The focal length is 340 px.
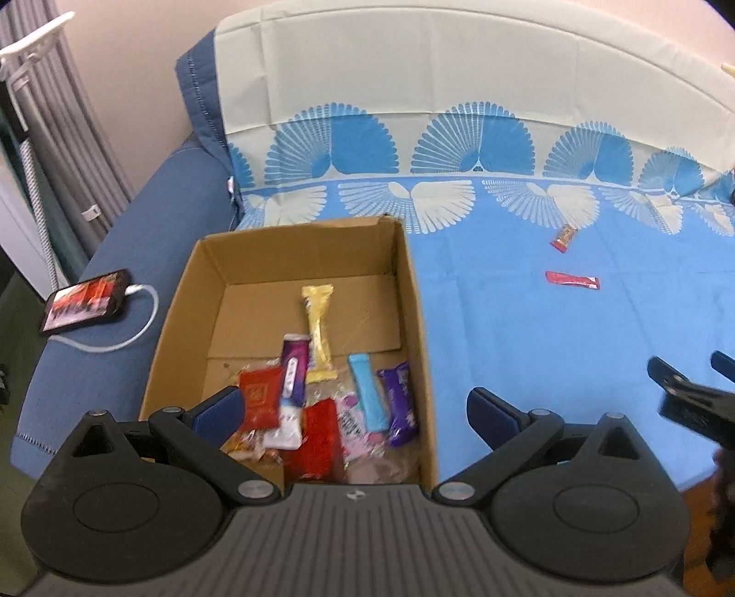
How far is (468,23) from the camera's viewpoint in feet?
1.428

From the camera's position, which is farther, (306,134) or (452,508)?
(306,134)

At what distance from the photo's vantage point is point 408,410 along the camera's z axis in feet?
1.055

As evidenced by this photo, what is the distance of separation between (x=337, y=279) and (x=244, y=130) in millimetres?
359

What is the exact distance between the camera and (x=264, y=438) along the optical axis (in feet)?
1.077

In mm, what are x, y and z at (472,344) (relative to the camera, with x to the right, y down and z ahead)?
(152, 49, 438)

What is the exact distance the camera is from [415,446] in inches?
12.28

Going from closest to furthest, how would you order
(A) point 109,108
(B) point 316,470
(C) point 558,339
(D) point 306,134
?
(B) point 316,470, (C) point 558,339, (D) point 306,134, (A) point 109,108

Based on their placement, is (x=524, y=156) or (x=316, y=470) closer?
(x=316, y=470)

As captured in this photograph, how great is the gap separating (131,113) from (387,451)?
1019 mm

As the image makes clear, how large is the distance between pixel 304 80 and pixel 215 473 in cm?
64.5

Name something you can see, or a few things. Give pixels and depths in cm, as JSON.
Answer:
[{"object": "cardboard box", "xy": [412, 295], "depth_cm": 35.6}, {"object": "yellow bar", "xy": [317, 331], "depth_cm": 40.1}, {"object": "long red stick", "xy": [572, 280], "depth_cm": 47.6}, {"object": "phone", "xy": [85, 301], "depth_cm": 32.5}, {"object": "red packet", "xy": [260, 399], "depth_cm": 34.6}, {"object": "small red-orange packet", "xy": [565, 238], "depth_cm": 52.1}]

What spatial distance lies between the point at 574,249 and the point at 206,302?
1.982 feet

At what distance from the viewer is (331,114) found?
1.852 ft

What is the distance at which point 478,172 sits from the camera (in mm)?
638

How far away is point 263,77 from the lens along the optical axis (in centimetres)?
50.9

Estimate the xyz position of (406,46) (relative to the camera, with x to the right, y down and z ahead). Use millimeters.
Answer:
(85, -467, 477)

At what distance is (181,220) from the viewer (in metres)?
0.469
